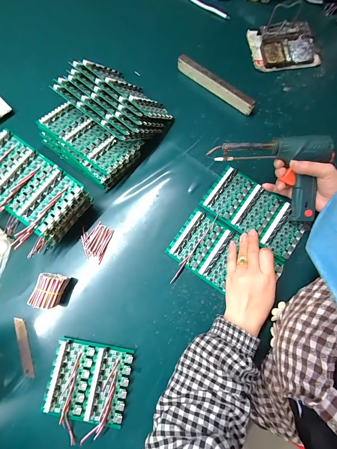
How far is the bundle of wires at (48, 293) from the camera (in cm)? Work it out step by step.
Opposite edges: (56, 274), (40, 309)
Real size ≈ 6.7 cm
Size in pixels = √((56 − 40)² + (309 − 274)²) = 38 px
Focal length ≈ 220 px
Depth = focal length × real size / size in pixels = 220 × 6.7 / 38 = 38.8 cm
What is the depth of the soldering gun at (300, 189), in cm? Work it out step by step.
Opposite edges: (206, 153), (334, 153)
Real size ≈ 21.9 cm
Size in pixels = 334 − 206 = 128 px
Depth = focal length × real size / size in pixels = 220 × 21.9 / 128 = 37.6 cm
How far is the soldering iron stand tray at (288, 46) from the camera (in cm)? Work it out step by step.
Opposite edges: (250, 55), (313, 38)
Real size ≈ 14.6 cm
Size in pixels = √((313 − 250)² + (55 − 38)²) = 65 px
Depth = focal length × real size / size in pixels = 220 × 14.6 / 65 = 49.4 cm
